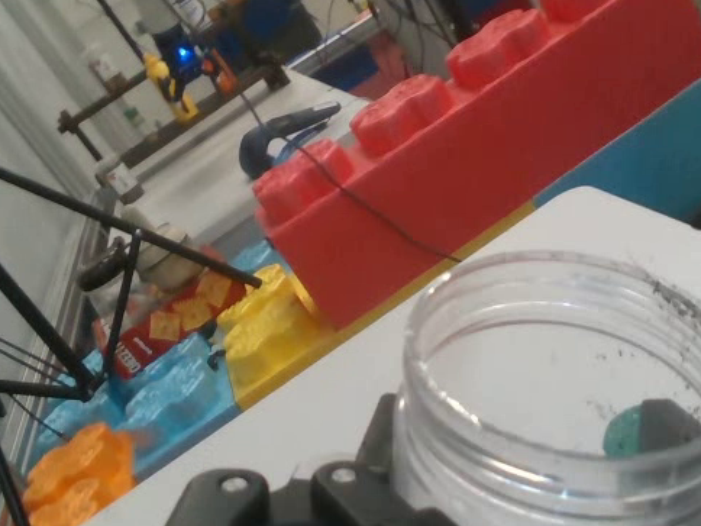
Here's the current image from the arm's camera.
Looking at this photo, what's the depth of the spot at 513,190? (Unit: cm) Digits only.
101.6

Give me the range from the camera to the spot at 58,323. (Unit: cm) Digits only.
153.9

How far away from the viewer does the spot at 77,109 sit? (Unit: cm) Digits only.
324.4

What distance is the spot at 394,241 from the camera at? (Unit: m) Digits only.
0.994

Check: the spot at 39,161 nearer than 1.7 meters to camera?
No.

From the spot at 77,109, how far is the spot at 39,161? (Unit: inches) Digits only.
36.8

